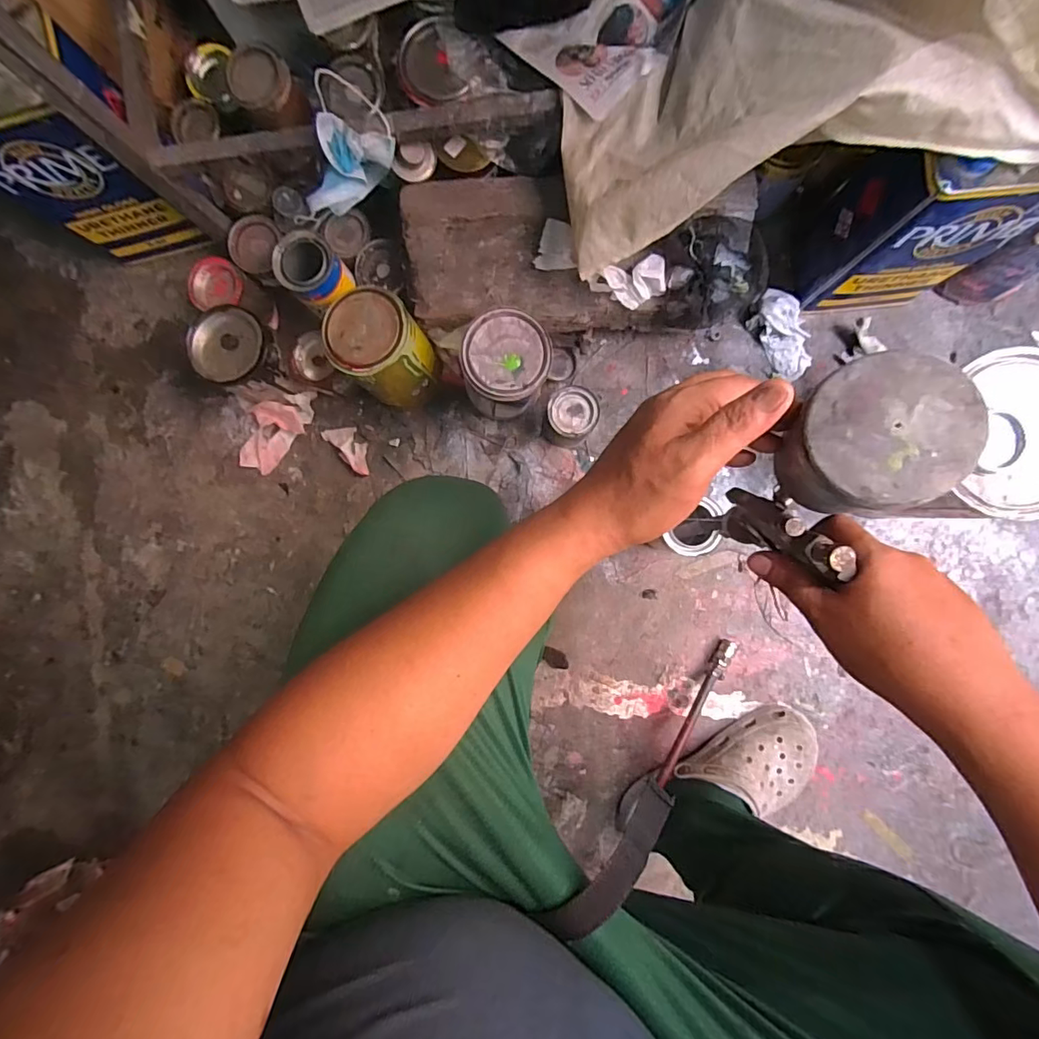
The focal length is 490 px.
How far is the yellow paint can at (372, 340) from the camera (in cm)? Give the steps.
Edges: (341, 297), (420, 404)
Real size ≈ 16.6 cm
Size in the image = √((420 − 341)² + (404 − 297)²) = 133 px
Distance from the camera = focal length × real size ÷ size in the image = 490 × 16.6 ÷ 133 = 61.2 cm
